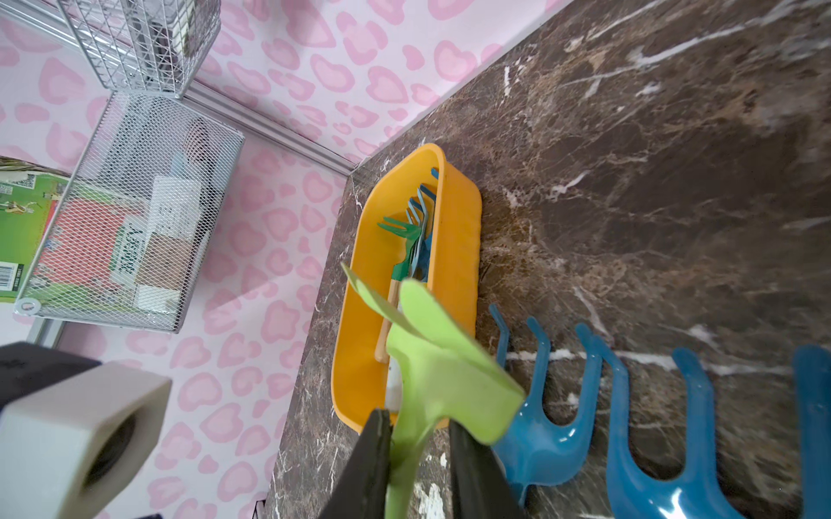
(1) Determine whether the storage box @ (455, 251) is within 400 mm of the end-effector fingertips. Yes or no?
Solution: yes
